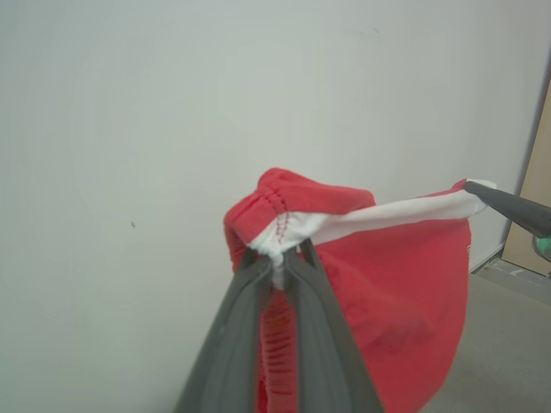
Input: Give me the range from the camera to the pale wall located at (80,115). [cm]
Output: 31.6cm
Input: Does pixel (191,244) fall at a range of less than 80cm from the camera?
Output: yes
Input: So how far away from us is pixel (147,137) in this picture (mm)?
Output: 355mm
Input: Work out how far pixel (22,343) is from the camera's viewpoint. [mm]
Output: 332mm
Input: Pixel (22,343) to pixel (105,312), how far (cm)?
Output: 9.9cm
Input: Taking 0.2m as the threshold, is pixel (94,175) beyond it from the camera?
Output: yes
